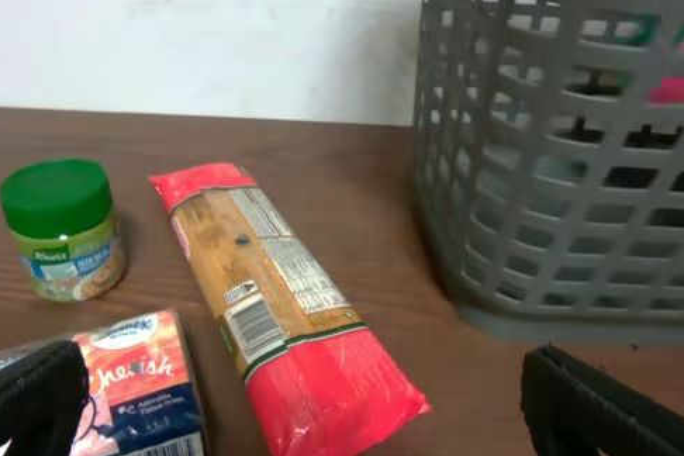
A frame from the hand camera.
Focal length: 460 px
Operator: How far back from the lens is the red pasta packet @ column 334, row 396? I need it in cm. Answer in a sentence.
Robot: The red pasta packet @ column 334, row 396 lies at roughly 23.9 cm from the camera.
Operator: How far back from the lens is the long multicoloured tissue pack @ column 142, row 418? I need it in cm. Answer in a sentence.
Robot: The long multicoloured tissue pack @ column 142, row 418 lies at roughly 20.1 cm from the camera.
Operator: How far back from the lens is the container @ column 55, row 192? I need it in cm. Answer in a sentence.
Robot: The container @ column 55, row 192 lies at roughly 29.1 cm from the camera.
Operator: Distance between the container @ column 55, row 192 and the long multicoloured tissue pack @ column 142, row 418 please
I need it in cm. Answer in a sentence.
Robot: The straight-line distance between the container @ column 55, row 192 and the long multicoloured tissue pack @ column 142, row 418 is 16.2 cm.
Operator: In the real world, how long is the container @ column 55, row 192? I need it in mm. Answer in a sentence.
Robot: In real life, the container @ column 55, row 192 is about 98 mm long.
